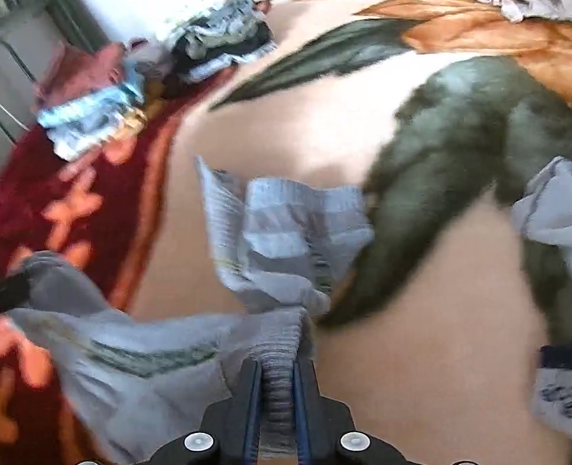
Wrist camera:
> What's the camera depth reading for point [51, 423]? Measure in inches. No need to be exact. Just the number.
8
> What's the 3D distance point [261, 269] to point [203, 362]? Measure in inches. No need to be exact. Just the number.
3
> Next, the distance between point [385, 458] and point [264, 275]. Measure in inches. No need to be exact. Just the number.
5
> What's the depth of point [565, 316] in this frame? Measure in inches. No need to be exact. Just the number.
6
